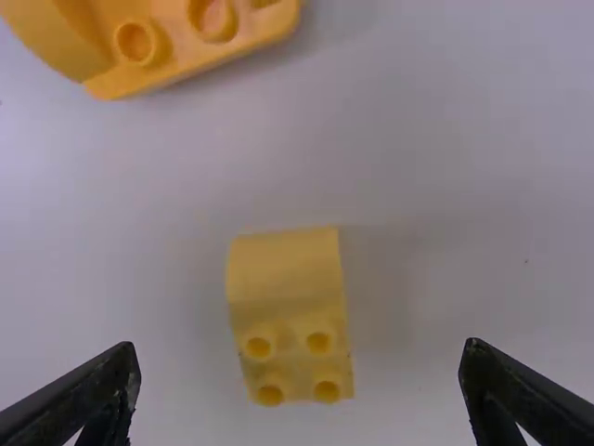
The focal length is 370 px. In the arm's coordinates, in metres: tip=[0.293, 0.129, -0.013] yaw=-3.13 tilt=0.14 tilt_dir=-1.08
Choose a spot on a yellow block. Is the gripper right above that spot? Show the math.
Yellow block: pixel (285, 292)
Going straight down, the gripper lands at: (301, 356)
Error right in the picture ≈ -0.005 m
Error up in the picture ≈ 0.017 m
Picture right, in the arm's axes = (cos(yaw), sin(yaw)) = (cos(-3.13), sin(-3.13)) = (-1.000, -0.012)
Picture up, in the arm's axes = (-sin(yaw), cos(yaw)) = (0.012, -1.000)
Move = error right × picture right + error up × picture up = -0.005 × (-1.000, -0.012) + 0.017 × (0.012, -1.000) = (0.005, -0.017) m
Target = tip + move = (0.293, 0.129) + (0.005, -0.017) = (0.298, 0.112) m
Length of the move = √(0.005² + (-0.017)²) = 0.018 m
Lined up (within 0.02 m)? 0.018 < 0.02, so yes
